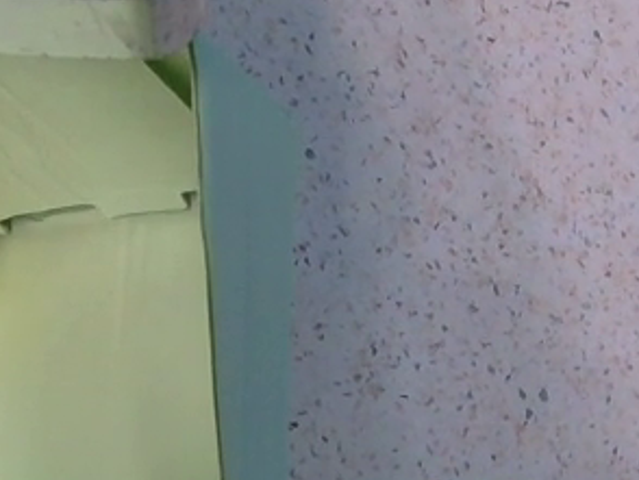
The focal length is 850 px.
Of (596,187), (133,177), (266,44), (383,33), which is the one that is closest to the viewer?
(133,177)

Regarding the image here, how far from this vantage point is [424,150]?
27.2cm

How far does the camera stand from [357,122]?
10.22 inches

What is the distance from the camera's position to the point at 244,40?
24.3cm

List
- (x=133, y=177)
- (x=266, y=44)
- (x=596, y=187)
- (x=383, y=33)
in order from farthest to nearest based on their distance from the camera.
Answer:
(x=596, y=187) > (x=383, y=33) > (x=266, y=44) > (x=133, y=177)

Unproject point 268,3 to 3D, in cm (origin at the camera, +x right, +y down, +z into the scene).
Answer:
(-1.5, -6.9, 24.9)

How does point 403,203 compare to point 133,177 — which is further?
point 403,203

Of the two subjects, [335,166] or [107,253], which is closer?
[107,253]

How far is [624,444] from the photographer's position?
0.298m

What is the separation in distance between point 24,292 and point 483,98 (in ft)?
0.612

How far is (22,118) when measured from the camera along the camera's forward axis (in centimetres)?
11.4

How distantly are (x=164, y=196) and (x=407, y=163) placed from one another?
144 millimetres

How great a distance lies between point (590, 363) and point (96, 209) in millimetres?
205

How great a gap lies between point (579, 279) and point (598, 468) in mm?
63

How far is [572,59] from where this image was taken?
0.315m

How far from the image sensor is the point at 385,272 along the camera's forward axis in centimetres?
25.6

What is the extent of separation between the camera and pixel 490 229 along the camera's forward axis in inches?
11.05

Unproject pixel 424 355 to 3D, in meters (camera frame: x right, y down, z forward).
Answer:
(0.031, 0.035, 0.259)

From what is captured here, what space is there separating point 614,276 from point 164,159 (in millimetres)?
224

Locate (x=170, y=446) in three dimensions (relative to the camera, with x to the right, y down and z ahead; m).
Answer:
(-0.023, 0.031, 0.126)

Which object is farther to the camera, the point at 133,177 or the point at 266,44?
the point at 266,44

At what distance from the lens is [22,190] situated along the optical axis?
13.1 cm

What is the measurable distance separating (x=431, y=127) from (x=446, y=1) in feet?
0.147
